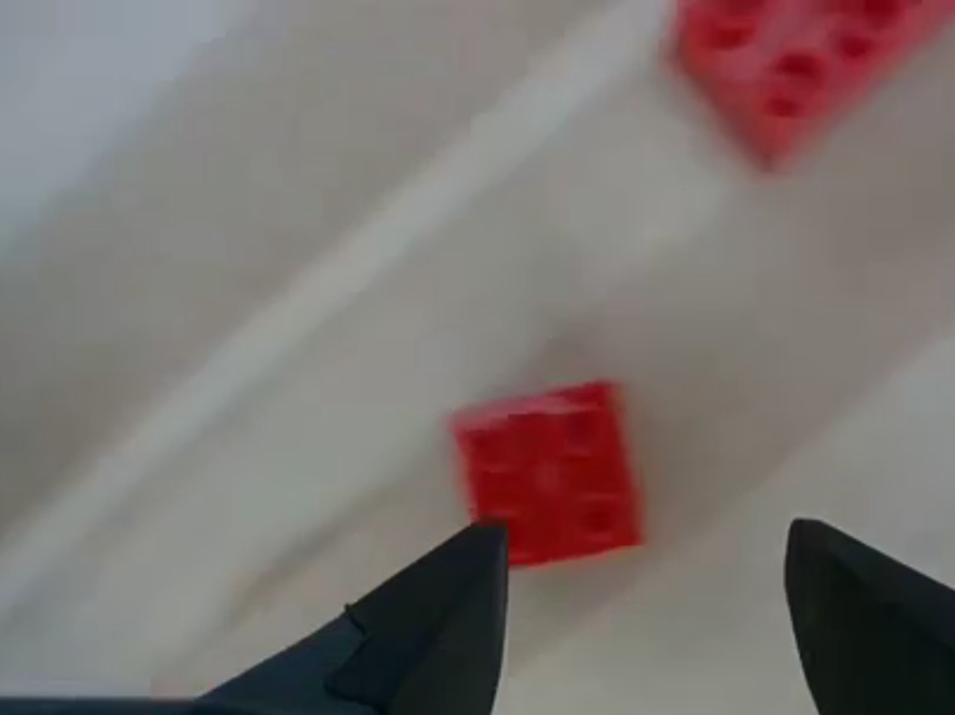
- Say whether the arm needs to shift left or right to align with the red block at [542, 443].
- Left
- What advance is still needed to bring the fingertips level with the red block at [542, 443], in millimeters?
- 36 millimeters
